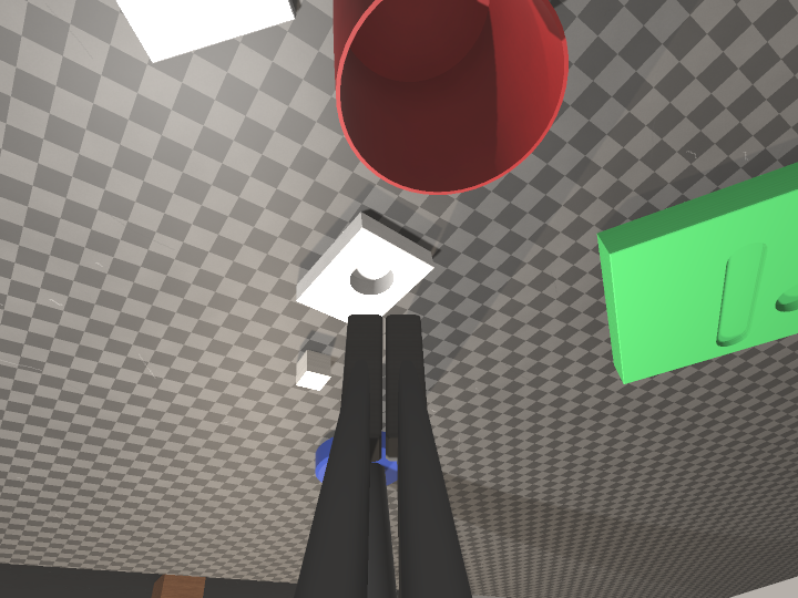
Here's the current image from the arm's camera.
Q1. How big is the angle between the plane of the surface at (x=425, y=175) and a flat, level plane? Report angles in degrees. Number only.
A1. 90

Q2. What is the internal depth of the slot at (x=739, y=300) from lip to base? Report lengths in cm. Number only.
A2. 0.5

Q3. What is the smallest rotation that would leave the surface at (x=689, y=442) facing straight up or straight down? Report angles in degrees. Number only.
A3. 0

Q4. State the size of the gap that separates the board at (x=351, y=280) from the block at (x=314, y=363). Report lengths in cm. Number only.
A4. 5.1

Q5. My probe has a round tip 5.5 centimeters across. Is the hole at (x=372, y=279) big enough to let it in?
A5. no

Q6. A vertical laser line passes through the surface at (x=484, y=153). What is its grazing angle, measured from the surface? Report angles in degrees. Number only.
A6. 0

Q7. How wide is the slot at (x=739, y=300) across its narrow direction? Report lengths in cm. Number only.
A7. 2.5

